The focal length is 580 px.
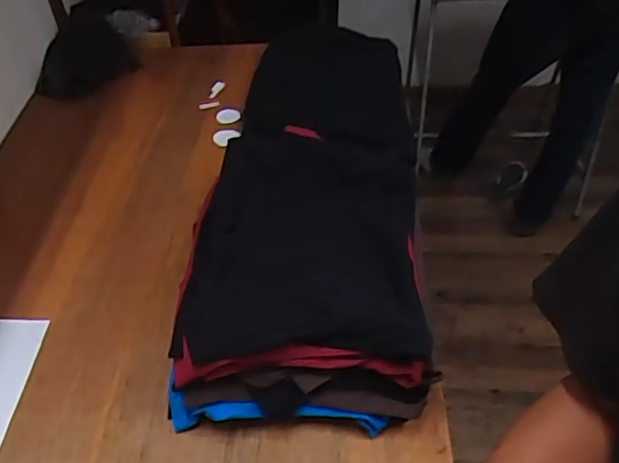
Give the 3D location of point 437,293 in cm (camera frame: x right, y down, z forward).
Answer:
(42.7, 21.2, 198.0)

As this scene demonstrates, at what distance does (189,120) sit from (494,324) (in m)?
1.181

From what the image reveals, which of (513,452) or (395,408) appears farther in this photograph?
(395,408)

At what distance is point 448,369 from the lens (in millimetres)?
1750

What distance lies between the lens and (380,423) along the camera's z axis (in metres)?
0.756

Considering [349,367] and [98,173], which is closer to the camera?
[349,367]

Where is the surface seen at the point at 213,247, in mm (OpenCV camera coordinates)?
(-156, 27, 929)

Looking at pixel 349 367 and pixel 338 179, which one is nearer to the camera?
pixel 349 367

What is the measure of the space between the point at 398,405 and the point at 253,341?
0.687 ft

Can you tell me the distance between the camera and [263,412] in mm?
741

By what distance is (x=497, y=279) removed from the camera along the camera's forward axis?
81.95 inches

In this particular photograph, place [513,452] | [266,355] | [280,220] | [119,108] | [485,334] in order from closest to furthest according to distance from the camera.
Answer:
[513,452], [266,355], [280,220], [119,108], [485,334]

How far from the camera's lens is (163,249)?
3.266 ft

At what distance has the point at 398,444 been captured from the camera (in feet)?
2.505

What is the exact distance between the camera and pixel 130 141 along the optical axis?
1230 millimetres

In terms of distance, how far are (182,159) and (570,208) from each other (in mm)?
1648

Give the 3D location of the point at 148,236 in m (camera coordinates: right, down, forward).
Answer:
(-0.285, 0.009, 1.004)

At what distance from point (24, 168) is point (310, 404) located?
2.528ft

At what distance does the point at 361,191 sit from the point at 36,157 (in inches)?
25.73

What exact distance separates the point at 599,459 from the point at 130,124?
110.4 cm

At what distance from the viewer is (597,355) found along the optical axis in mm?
394

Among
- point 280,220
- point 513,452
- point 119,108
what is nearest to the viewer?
point 513,452

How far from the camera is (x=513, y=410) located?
1.671 metres
